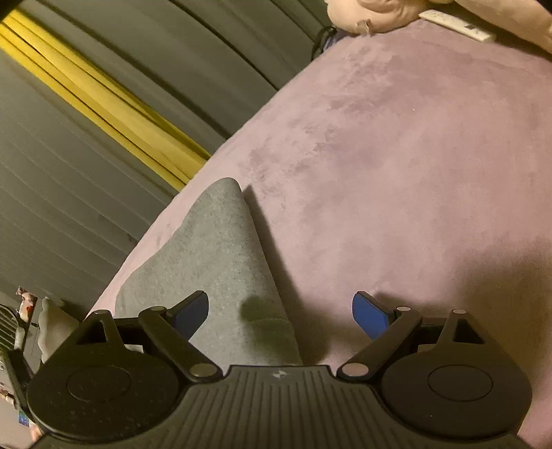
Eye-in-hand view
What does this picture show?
A black gripper is held over a pink-covered bed where a grey-green cloth item is lying.
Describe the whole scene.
A grey-green piece of fabric lies on a wide surface covered in pink cloth, with the black gripper in front of it. Behind it hang grey curtains with a yellow strip. Part of a beige plush toy and a white object with buttons are at the top.
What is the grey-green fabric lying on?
The pink sheet
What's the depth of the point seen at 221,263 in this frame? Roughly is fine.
27 centimetres
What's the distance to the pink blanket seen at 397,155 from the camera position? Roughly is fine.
24 centimetres
